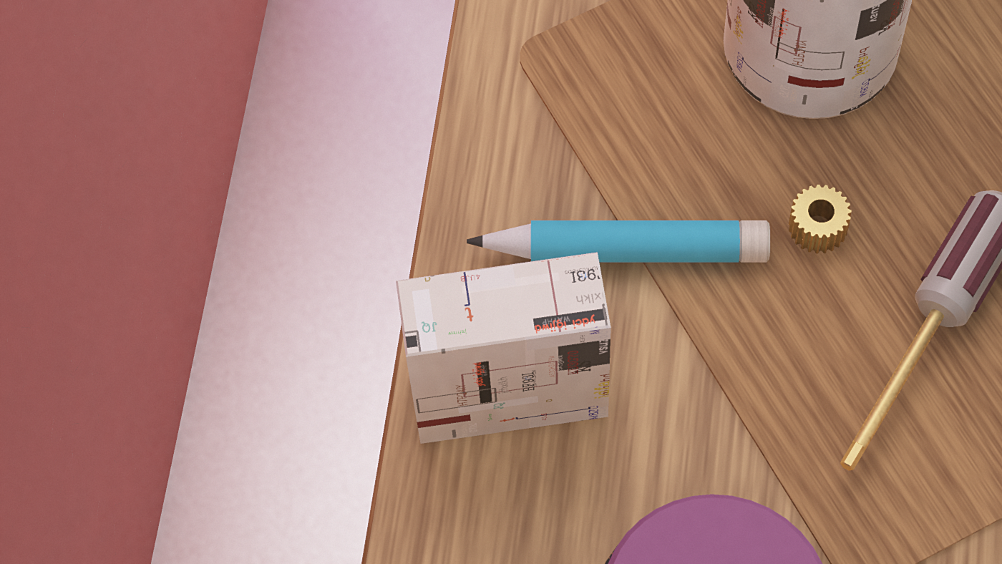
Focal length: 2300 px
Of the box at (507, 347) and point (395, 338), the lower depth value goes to the box at (507, 347).
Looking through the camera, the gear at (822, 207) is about 936 millimetres away.
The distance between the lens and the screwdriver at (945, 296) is 900 millimetres.
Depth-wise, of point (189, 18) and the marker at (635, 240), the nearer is the marker at (635, 240).
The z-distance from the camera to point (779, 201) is 947 millimetres.
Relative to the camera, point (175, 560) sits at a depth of 1547 millimetres.
